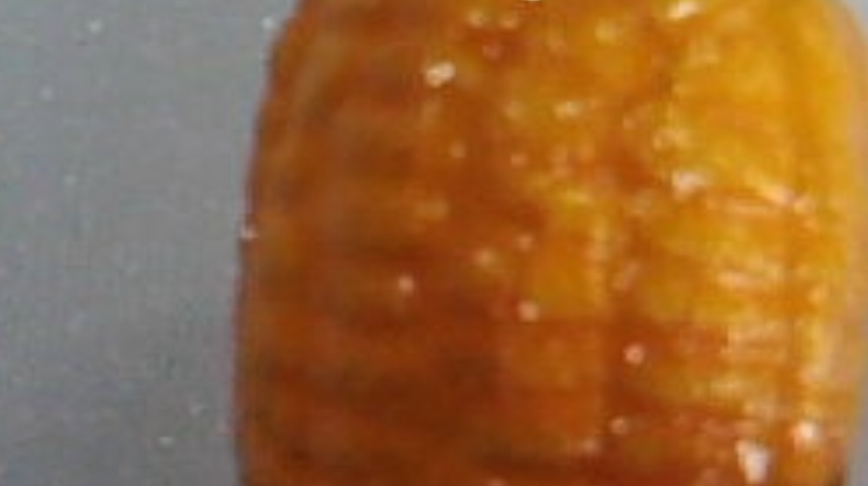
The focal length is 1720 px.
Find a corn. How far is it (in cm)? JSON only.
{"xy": [561, 239], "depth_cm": 9.7}
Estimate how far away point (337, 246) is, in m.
0.101
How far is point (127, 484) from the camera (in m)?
0.147
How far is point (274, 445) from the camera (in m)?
0.104
